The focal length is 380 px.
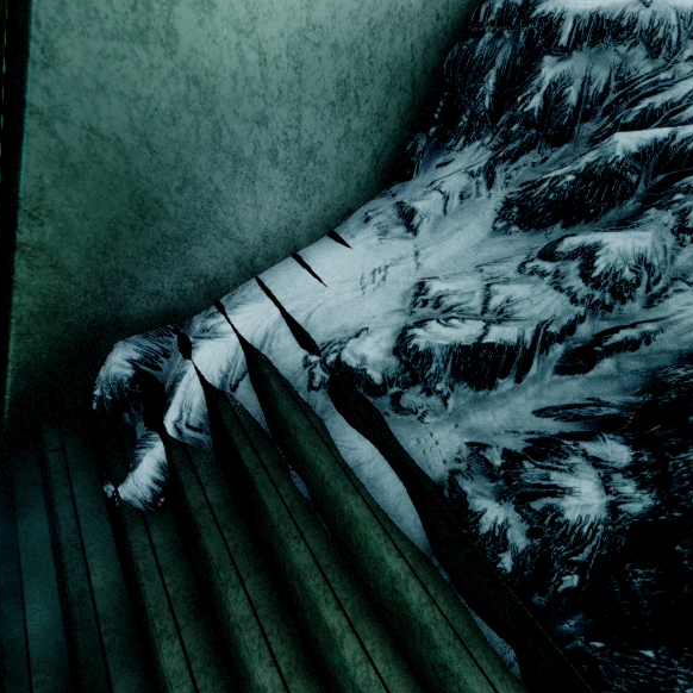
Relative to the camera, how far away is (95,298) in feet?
4.54

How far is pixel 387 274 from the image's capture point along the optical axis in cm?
155

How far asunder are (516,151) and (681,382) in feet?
3.28

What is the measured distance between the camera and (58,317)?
53.1 inches

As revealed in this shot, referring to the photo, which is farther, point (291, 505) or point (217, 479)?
point (217, 479)

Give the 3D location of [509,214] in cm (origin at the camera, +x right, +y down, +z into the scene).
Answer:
(60, -49, 141)

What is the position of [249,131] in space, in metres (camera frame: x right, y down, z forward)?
(-0.34, -0.76, 1.31)

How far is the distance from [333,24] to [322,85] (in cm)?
18

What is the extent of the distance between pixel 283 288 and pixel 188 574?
111 centimetres

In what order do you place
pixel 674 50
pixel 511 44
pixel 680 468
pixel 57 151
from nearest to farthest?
pixel 680 468 < pixel 57 151 < pixel 674 50 < pixel 511 44

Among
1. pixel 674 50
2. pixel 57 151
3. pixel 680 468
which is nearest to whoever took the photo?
pixel 680 468

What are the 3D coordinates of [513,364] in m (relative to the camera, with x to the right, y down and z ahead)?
(0.50, 0.05, 1.16)

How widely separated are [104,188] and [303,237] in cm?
82

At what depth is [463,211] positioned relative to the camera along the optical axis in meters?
1.53

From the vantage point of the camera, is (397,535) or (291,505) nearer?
(397,535)

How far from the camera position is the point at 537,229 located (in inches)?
52.7

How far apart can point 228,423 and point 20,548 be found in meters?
0.82

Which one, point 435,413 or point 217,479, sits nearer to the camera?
point 435,413

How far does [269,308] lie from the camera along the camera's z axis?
164 centimetres

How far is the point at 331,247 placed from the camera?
1781 millimetres

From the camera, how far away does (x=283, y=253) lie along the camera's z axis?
5.79 ft

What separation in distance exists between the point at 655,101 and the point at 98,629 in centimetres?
239

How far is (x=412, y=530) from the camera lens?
1.17 m
